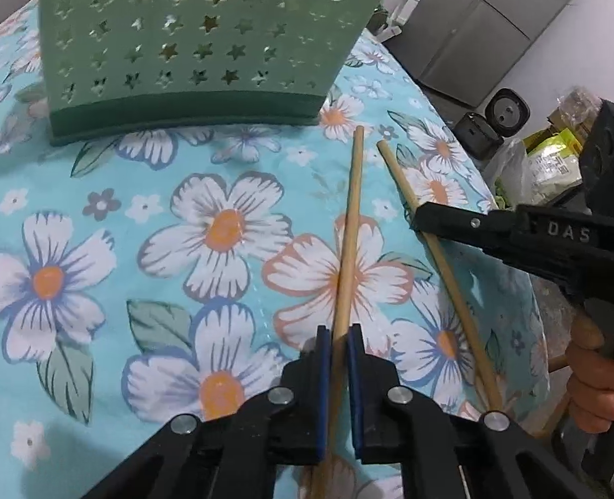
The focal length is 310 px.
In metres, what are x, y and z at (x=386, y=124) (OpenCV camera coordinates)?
(0.057, -0.093, 0.211)

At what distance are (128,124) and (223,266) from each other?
96 mm

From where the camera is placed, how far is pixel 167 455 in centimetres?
5.1

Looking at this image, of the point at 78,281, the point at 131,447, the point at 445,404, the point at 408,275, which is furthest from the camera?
the point at 408,275

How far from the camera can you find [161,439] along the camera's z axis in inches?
2.20

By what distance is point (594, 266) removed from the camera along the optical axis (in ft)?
0.256

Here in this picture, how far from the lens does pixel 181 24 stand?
0.105m

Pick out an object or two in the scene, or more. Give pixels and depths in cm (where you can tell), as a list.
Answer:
- green holder (202, 24): 10.9 cm
- grey fridge (499, 13)
- wooden chopstick (351, 224): 14.3 cm
- black pot (509, 112): 128.4 cm

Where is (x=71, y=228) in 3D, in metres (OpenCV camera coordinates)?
(-0.094, -0.009, 0.096)

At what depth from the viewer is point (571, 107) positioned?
1008mm

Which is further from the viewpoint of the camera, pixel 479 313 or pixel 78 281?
pixel 479 313

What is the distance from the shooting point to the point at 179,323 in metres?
0.097

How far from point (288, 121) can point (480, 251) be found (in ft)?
0.472

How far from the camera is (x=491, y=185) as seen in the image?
1.077m

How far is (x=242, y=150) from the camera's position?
147mm

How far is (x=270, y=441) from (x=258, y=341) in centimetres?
4.6

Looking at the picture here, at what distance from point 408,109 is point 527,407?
24.1cm
